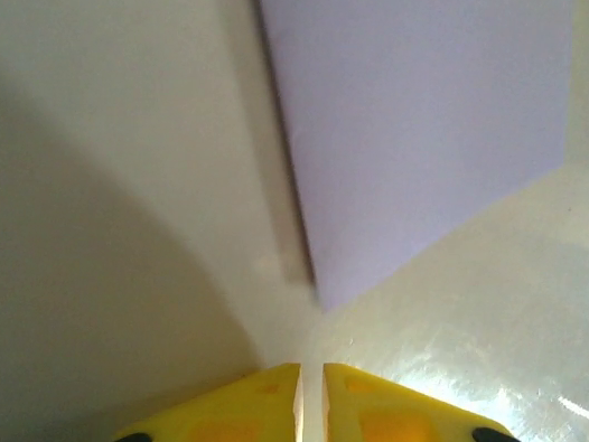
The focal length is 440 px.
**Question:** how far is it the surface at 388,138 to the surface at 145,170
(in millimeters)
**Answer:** Approx. 51 mm.

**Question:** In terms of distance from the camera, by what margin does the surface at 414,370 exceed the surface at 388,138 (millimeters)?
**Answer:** Approx. 30 mm.

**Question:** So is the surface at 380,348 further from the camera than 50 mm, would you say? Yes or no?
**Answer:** Yes.

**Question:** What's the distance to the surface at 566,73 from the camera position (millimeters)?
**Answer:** Approx. 126 mm.

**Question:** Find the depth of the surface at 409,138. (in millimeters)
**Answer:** Approx. 97 mm.

